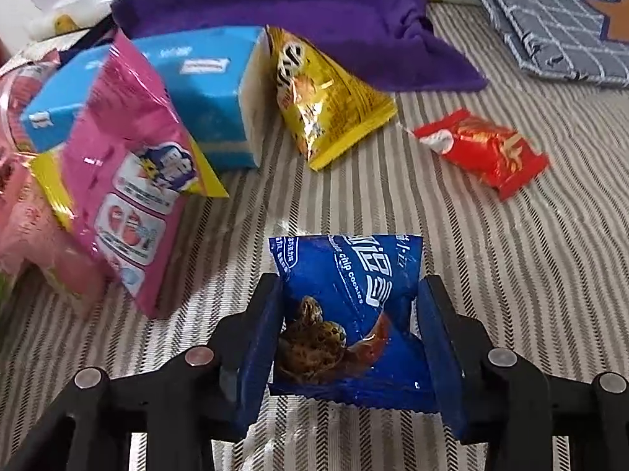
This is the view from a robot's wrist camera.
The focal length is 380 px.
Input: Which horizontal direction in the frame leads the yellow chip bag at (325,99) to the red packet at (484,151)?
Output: Right
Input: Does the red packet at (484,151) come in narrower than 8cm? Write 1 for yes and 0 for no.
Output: 1
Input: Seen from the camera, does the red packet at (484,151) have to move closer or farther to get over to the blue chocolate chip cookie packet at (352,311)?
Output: Closer
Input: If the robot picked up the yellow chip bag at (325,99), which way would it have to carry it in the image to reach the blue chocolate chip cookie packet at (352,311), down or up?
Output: Down
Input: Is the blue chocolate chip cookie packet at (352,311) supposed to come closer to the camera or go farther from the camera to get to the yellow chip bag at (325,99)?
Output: Farther
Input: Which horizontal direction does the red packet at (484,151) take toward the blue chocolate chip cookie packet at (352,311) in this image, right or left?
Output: Left
